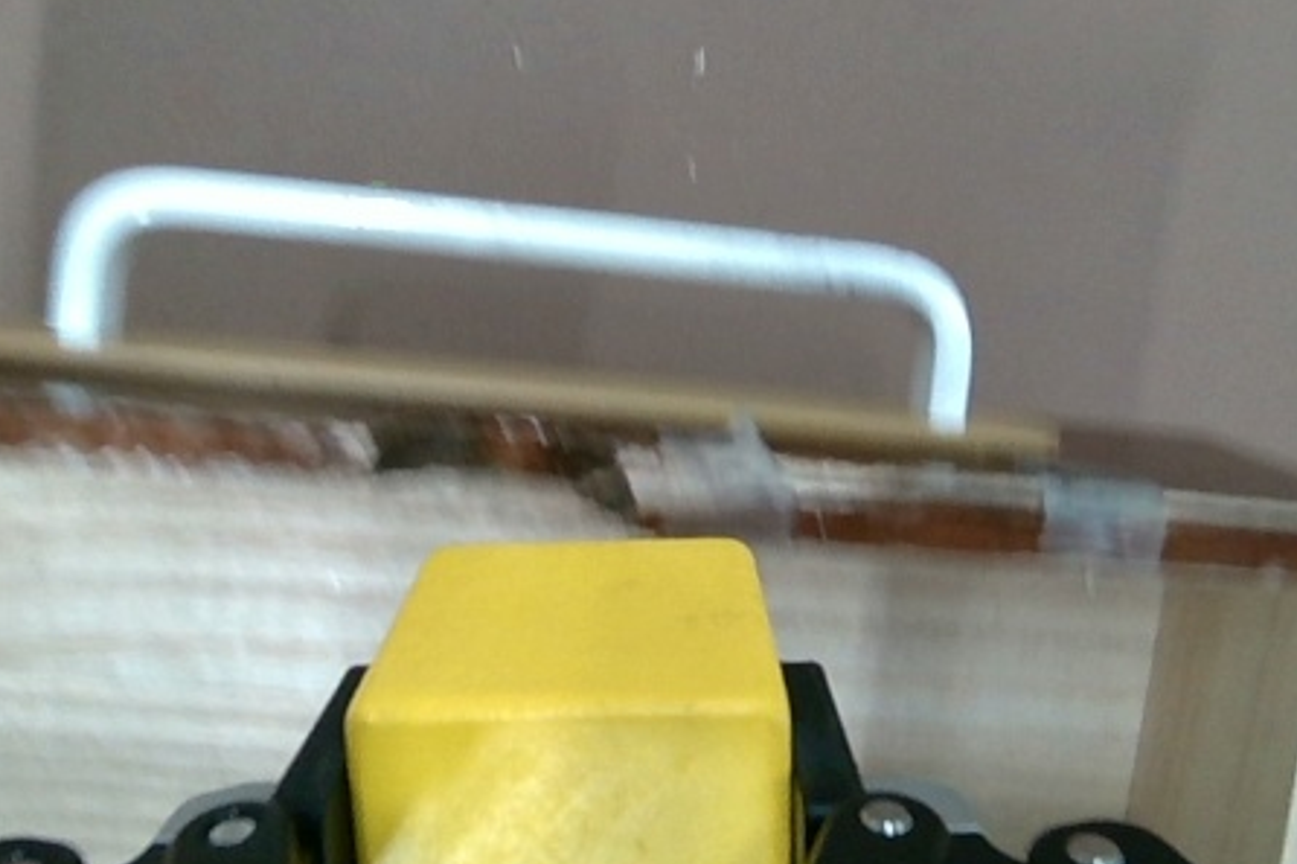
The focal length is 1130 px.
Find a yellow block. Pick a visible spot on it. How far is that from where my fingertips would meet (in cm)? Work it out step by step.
Where the fingertips would meet: pixel (584, 717), depth ≈ 16.4 cm
Yellow block: pixel (562, 769), depth ≈ 12.6 cm
Ahead = object depth − fingertip depth = 12.6 − 16.4 = -3.8 cm
Right of the fingertips ≈ 0.0 cm
Down from the fingertips ≈ -0.8 cm
Straight-line distance = √(ahead² + right² + down²) = √((-3.8)² + 0.0² + (-0.8)²) = 3.9 cm
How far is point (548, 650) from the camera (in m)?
0.137
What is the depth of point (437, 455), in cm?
16.6
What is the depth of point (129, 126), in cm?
32.4
